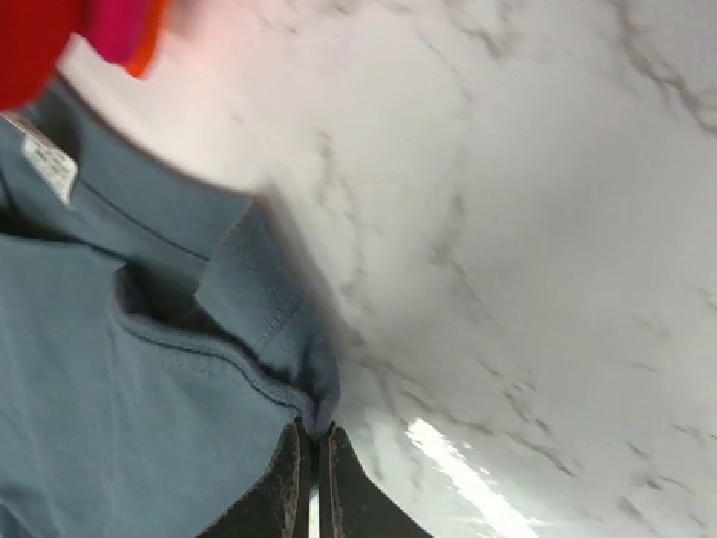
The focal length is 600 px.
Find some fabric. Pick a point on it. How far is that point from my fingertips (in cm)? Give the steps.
Where the fingertips would meet: pixel (317, 441), depth ~ 14.9 cm
Fabric: pixel (104, 14), depth ~ 12.0 cm
Ahead = object depth - fingertip depth = 12.0 - 14.9 = -2.9 cm
Right of the fingertips ~ -4.3 cm
Down from the fingertips ~ -9.0 cm
Straight-line distance = sqrt(ahead**2 + right**2 + down**2) = sqrt((-2.9)**2 + (-4.3)**2 + (-9.0)**2) = 10.4 cm
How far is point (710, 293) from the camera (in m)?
0.101
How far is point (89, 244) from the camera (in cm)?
20.5
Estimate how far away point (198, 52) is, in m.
0.148
